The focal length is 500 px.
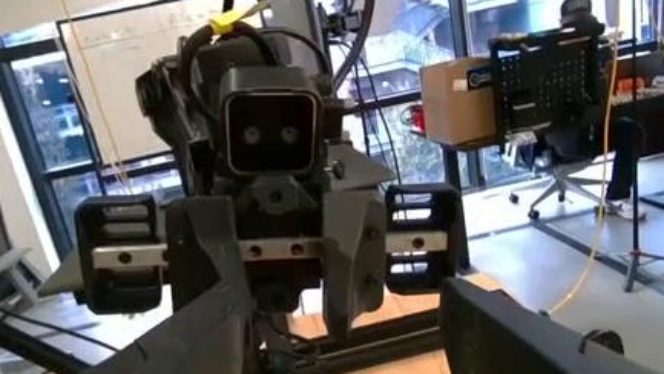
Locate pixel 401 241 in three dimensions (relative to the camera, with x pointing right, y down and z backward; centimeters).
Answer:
(3.4, 2.8, -25.1)

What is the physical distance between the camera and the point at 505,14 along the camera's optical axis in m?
3.71

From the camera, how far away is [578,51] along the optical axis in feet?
7.27

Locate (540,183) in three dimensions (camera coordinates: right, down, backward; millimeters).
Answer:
(1534, -24, -3760)

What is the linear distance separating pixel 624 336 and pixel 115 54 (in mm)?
3046

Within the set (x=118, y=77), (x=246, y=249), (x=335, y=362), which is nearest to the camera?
(x=246, y=249)

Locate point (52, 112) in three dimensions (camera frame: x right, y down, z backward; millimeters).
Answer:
(-1902, -508, -3278)

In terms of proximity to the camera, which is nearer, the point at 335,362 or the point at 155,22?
the point at 335,362

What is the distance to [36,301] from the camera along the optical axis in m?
2.19

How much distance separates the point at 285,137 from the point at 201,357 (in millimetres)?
184

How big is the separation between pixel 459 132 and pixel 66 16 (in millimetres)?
2458

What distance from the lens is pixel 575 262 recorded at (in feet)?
8.73

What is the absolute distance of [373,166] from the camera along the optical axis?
45.20 inches

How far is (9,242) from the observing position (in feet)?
7.14

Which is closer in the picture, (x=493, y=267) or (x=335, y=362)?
(x=335, y=362)

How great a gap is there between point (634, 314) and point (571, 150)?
783 millimetres

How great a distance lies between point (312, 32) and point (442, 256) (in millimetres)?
813

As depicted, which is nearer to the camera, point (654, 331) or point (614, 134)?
point (654, 331)

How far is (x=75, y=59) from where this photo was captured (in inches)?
117.77

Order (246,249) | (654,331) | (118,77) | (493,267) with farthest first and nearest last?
(118,77), (493,267), (654,331), (246,249)

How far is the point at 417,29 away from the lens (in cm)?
361.2

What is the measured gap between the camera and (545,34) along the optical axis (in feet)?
7.08

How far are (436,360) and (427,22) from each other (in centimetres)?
332.3
